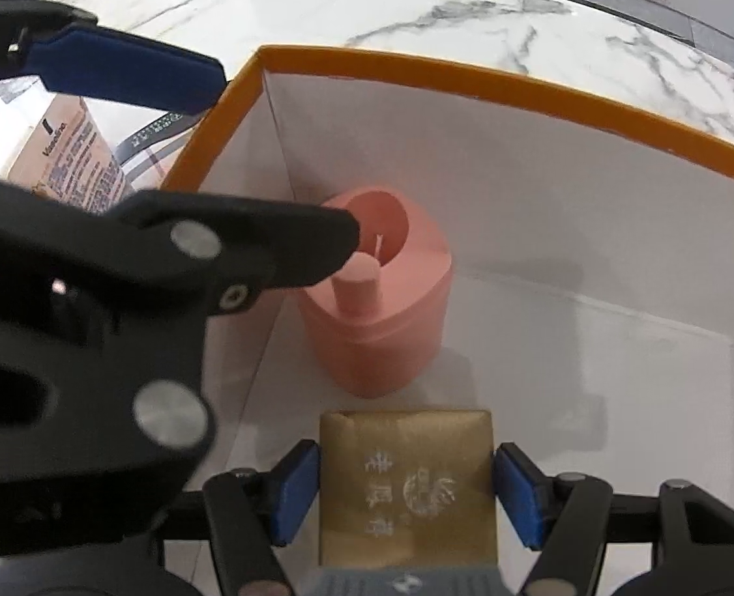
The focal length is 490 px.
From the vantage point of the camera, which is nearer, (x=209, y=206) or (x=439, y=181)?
(x=209, y=206)

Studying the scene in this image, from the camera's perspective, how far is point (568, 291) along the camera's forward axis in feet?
0.710

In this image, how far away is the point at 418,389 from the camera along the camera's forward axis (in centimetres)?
20.7

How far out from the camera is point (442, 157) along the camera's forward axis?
0.559 feet

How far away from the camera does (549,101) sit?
135 millimetres

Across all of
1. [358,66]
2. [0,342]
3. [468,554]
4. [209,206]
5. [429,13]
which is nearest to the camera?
[0,342]

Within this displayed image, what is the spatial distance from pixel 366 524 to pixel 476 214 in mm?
127

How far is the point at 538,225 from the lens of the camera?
0.185 meters

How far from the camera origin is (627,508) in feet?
0.260

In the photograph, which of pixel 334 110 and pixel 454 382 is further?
pixel 454 382

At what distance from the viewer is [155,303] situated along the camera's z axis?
5.1 centimetres

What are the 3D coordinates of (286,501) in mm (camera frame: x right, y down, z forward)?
(-18, 42, 96)

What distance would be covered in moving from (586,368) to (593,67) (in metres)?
0.252

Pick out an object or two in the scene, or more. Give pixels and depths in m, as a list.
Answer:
- flat gold box [404,453]: 0.124 m
- brown printed carton [72,159]: 0.175 m

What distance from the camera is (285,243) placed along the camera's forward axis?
85 millimetres

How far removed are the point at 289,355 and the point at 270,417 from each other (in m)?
0.029

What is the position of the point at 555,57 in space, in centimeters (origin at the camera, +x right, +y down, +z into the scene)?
(14.0, -18.9, 32.4)

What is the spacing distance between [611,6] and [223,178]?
4.811 feet
